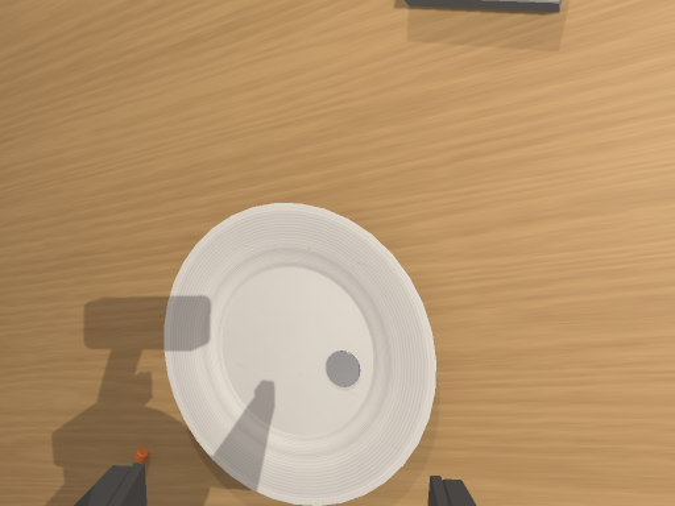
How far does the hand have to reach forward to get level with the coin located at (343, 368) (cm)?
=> Approximately 26 cm
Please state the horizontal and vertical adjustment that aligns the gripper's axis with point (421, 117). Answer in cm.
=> Right by 6 cm / up by 8 cm
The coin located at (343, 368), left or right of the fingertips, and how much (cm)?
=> Right by 1 cm
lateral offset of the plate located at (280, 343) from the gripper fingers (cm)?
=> Left by 4 cm
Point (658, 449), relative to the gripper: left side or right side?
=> Right
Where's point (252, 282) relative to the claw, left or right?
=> Left
